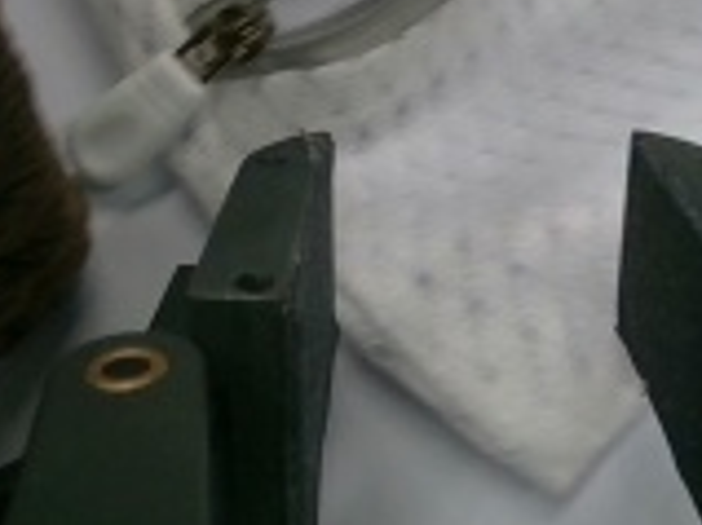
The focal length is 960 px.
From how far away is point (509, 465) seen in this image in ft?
0.369

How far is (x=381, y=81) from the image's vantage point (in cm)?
12.0

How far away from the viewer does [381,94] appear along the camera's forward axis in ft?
0.393

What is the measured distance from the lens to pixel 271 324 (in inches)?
2.85

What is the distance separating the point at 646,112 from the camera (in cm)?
12.5

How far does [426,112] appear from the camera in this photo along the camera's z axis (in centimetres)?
11.9

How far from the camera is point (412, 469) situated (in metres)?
0.113

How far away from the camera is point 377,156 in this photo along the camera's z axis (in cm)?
11.6

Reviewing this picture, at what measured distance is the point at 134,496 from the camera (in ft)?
0.191
